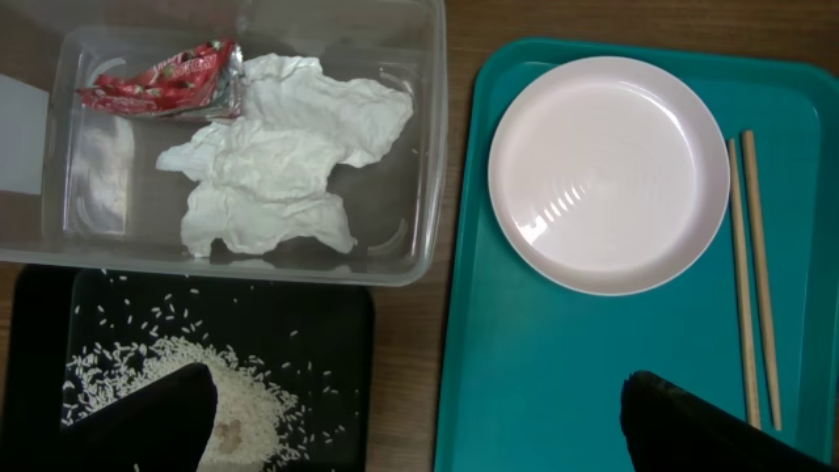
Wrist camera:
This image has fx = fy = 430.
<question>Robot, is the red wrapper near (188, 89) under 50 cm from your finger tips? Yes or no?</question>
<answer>yes</answer>
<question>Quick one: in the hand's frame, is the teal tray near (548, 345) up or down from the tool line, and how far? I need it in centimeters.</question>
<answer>Shift 15.9 cm down.</answer>
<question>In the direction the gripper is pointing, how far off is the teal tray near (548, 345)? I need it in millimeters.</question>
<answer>Around 202 mm forward.</answer>
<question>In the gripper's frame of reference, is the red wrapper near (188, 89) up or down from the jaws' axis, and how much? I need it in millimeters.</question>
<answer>It's 32 mm up in the gripper's frame.</answer>
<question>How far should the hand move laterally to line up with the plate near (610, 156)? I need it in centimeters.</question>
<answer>Just about 15.5 cm right.</answer>
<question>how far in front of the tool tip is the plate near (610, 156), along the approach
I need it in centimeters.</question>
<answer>Approximately 27.1 cm.</answer>
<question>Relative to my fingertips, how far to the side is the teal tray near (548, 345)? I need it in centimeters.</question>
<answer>Should be 10.4 cm right.</answer>
